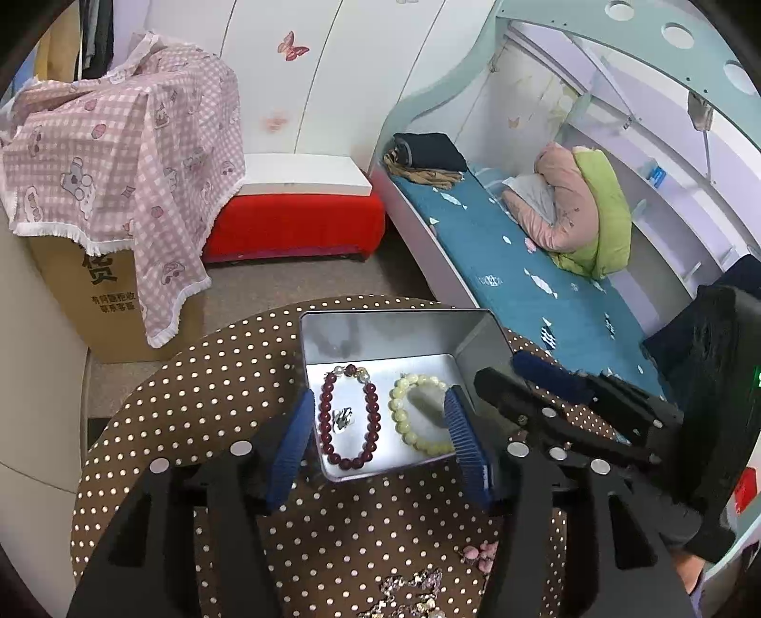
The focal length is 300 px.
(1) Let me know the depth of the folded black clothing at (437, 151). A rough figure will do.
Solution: 113 centimetres
